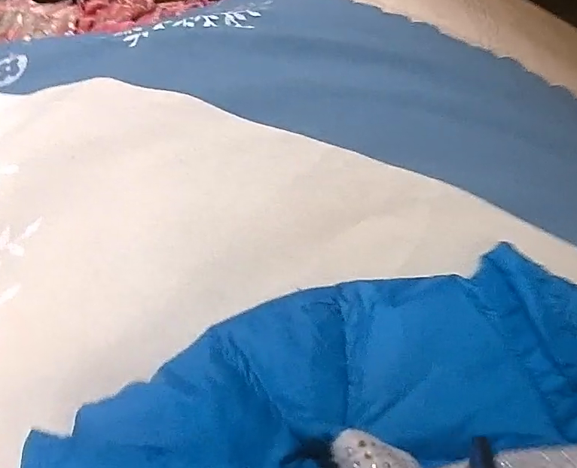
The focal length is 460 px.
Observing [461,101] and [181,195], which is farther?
[461,101]

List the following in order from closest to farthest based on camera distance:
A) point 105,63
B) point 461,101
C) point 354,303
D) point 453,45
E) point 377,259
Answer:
point 354,303 → point 377,259 → point 105,63 → point 461,101 → point 453,45

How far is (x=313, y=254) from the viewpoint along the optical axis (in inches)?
8.89

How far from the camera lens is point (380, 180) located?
0.895 feet

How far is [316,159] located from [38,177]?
6.37 inches

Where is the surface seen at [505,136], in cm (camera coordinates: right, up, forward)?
(17.3, 8.9, 35.2)

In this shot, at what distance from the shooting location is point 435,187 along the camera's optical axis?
0.281 meters

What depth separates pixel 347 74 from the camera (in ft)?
1.159

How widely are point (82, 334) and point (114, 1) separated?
0.927m

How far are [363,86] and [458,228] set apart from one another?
14.8cm

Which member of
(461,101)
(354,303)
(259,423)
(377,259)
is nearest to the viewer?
(259,423)

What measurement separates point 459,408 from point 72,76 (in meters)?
0.324

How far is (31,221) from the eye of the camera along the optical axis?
0.701ft

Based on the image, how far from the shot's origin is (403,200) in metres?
0.265

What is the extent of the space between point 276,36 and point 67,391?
320 mm

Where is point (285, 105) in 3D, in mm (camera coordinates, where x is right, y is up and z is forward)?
(-5, 86, 304)

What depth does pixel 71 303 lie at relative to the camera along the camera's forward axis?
188 mm

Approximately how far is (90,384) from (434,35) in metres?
0.472

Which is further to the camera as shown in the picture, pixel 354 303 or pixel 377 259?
pixel 377 259

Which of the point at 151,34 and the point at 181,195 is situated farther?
the point at 151,34

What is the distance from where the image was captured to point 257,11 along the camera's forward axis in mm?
407

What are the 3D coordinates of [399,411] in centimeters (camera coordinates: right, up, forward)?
(3.9, -6.4, 15.5)

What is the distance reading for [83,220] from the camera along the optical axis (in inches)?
8.56
